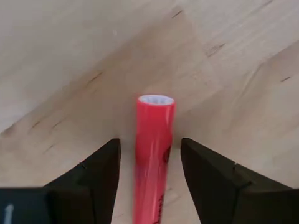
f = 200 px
Input: the depth at the red marker at pixel <154, 149>, in inches? Format: JSON
Output: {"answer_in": 3.8}
